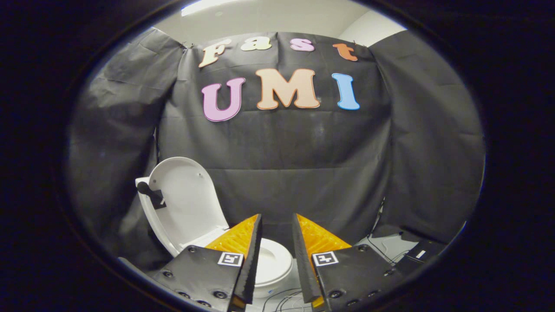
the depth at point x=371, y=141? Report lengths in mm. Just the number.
735
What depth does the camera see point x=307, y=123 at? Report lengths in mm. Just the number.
707
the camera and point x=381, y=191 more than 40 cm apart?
Yes
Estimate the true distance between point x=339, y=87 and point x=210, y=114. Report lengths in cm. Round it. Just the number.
78
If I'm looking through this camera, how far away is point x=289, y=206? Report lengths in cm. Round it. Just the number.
75
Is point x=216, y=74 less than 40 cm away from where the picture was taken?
No
